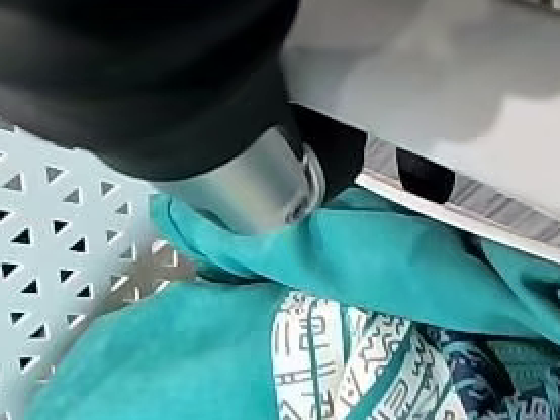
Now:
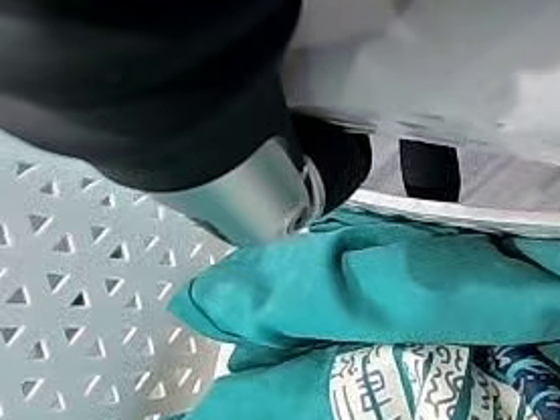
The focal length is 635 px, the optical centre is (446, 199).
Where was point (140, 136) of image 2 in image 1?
on the gripper
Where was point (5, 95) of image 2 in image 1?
on the gripper
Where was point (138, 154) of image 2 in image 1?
on the gripper
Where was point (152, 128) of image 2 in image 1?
on the gripper
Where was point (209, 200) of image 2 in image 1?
on the gripper
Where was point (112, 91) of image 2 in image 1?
on the gripper
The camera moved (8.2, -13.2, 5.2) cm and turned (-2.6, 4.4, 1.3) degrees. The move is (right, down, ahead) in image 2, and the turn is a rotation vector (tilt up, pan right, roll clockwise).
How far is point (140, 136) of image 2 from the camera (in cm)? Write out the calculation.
Match in image 1: it moves with the camera, so can't triangulate
Depth ≈ 7.2 cm
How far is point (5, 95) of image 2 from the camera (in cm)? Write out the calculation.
Match in image 1: it moves with the camera, so can't triangulate
Depth ≈ 6.3 cm
